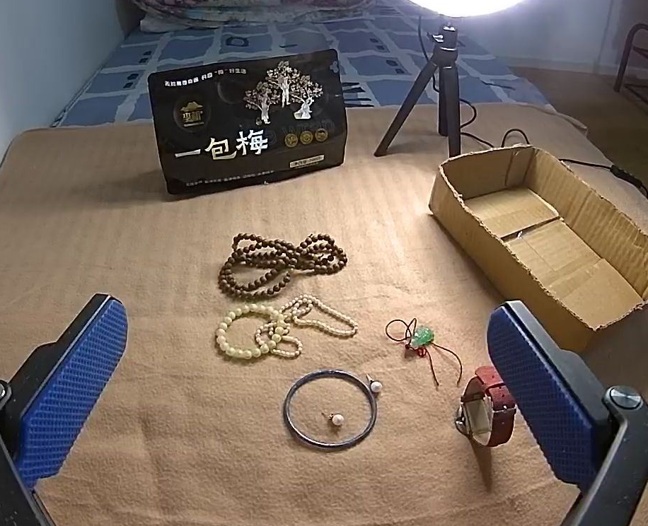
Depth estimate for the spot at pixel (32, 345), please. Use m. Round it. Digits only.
0.34
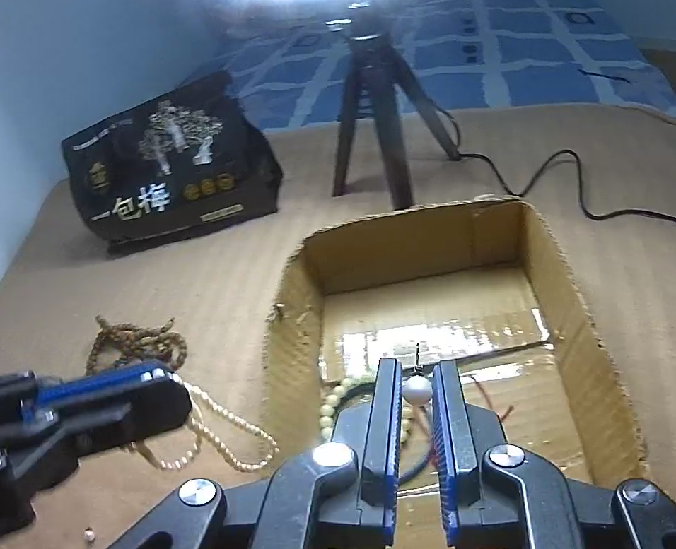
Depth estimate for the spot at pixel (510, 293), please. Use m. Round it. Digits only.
0.29
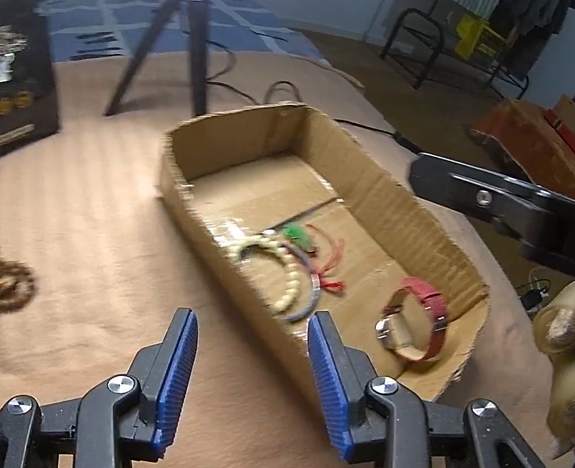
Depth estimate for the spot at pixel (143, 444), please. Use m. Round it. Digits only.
0.06
